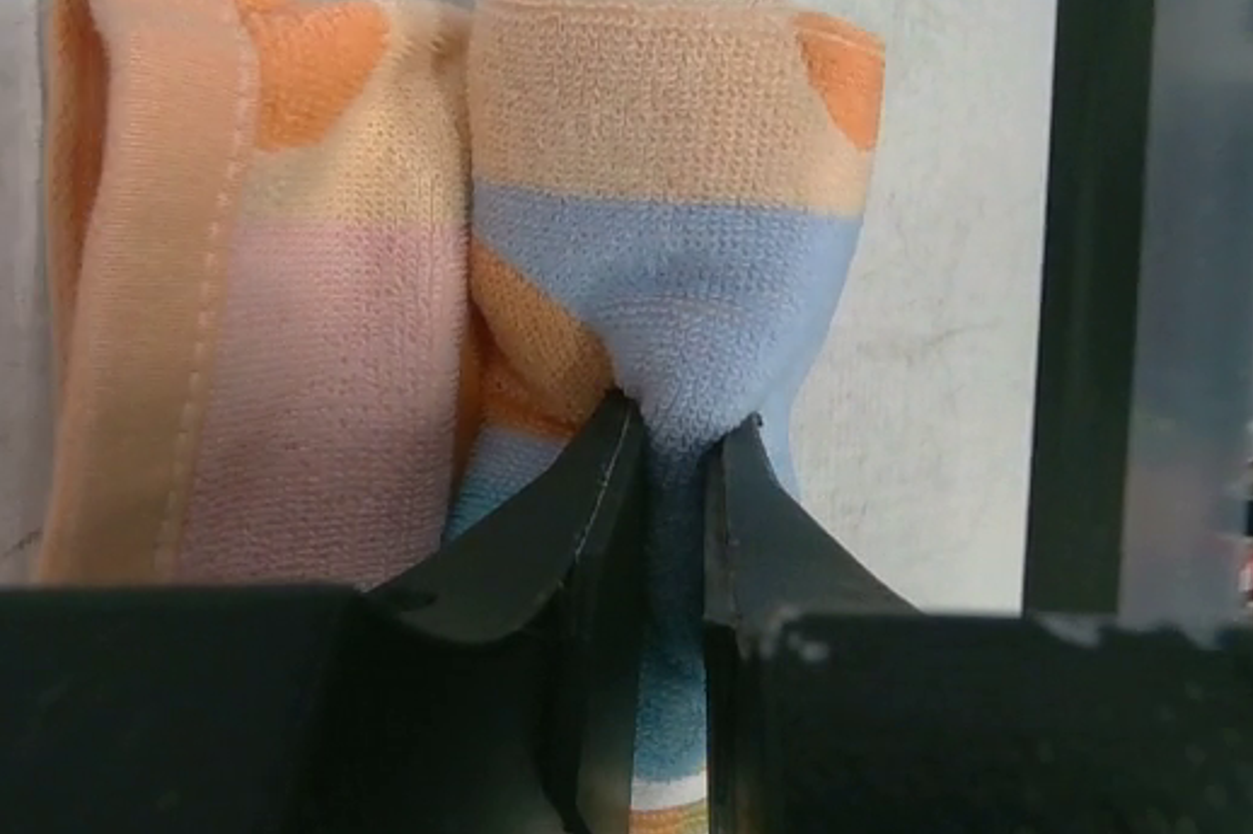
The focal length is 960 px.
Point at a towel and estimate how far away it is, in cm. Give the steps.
Location: (368, 235)
Opposite edges: (52, 263), (787, 443)
Size in the image = √((787 - 52)² + (443 - 263)²) = 757 px
Real size ≈ 9.4 cm
Distance = focal length · real size / size in the image = 960 · 9.4 / 757 = 11.9 cm
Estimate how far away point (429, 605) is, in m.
0.072
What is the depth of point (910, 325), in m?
0.278
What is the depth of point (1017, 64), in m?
0.328
